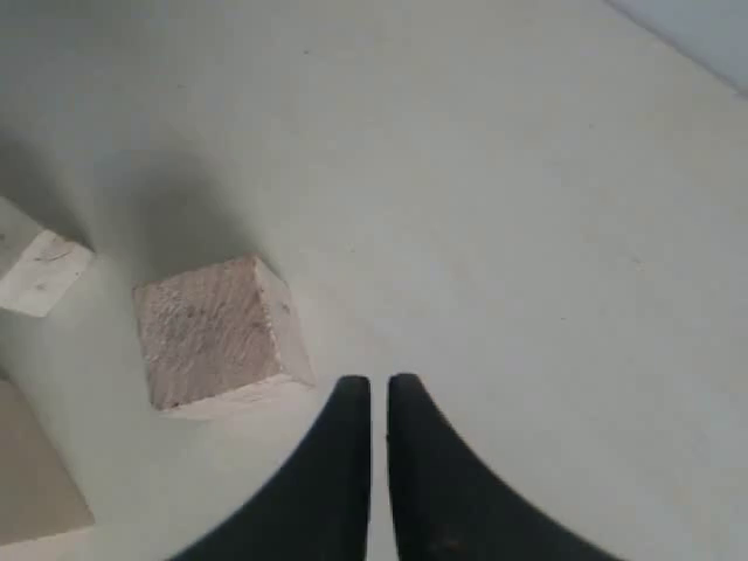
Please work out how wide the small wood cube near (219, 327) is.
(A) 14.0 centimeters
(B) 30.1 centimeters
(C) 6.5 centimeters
C
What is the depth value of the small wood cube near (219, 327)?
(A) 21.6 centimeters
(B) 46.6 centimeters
A
